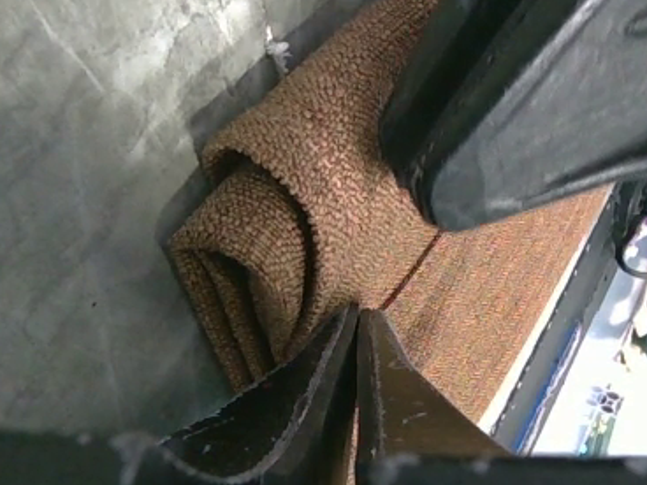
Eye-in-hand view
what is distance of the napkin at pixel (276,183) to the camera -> 103 mm
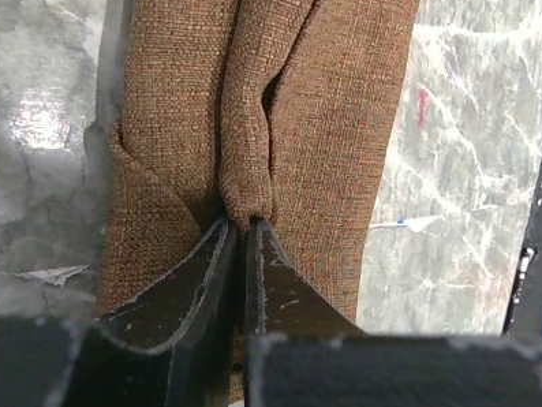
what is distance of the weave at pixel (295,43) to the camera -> 134 mm
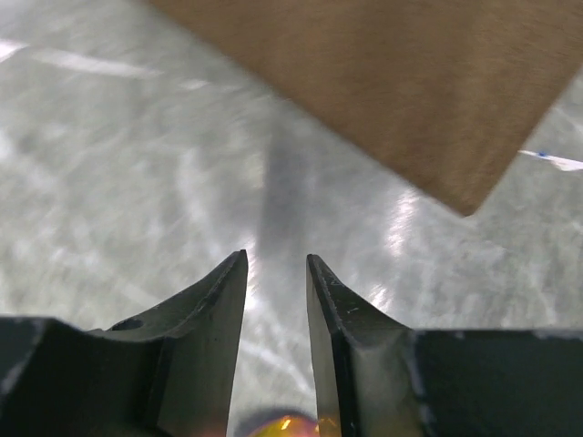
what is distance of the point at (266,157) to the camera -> 188 mm
